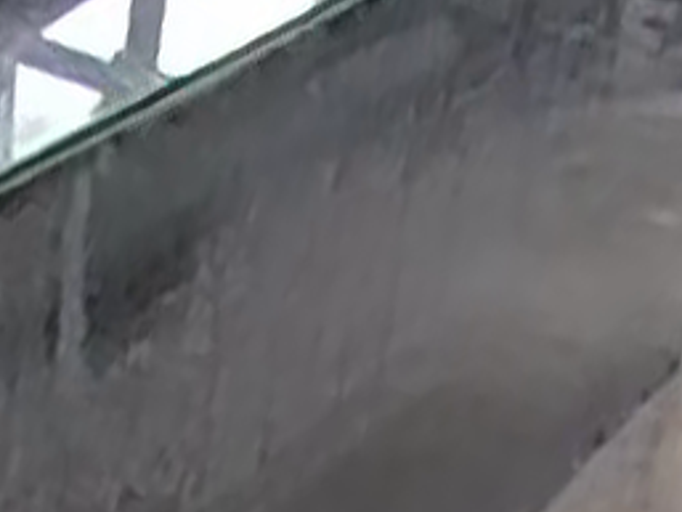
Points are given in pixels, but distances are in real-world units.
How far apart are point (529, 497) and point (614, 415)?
5.57 inches

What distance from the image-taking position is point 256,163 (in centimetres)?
70.2

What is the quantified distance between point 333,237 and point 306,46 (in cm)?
12.5

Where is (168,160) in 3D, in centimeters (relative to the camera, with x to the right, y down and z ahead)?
(-5.4, -3.0, 64.0)

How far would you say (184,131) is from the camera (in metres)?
0.644

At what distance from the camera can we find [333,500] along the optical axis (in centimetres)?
96.1

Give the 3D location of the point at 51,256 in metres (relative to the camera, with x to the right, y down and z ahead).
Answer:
(-0.085, 0.000, 0.598)

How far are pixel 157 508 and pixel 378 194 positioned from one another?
152 millimetres

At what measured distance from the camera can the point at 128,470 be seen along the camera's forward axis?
0.703 meters

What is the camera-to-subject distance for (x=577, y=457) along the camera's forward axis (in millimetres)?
1247

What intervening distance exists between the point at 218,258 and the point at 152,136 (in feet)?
0.281

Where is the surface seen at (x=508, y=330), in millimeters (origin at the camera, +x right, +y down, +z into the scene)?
(103, 46, 1301)

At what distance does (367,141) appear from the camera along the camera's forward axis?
0.774m

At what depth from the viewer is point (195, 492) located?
75.4cm

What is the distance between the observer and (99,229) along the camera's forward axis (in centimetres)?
62.0

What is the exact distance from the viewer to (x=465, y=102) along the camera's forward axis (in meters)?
0.900
